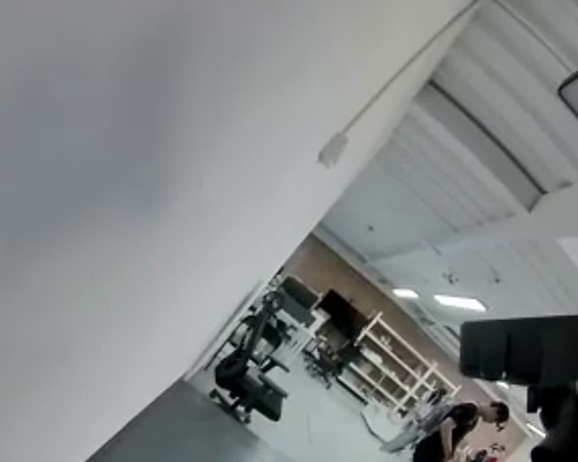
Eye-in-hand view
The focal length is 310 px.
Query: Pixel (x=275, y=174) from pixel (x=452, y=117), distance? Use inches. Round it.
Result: 73
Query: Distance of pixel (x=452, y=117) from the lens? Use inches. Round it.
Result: 80
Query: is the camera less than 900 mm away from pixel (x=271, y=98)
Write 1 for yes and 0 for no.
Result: 1
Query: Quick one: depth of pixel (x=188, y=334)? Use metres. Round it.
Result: 1.04
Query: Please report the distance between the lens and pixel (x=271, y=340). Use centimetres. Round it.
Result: 275
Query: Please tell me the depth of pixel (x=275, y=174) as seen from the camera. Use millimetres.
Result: 726
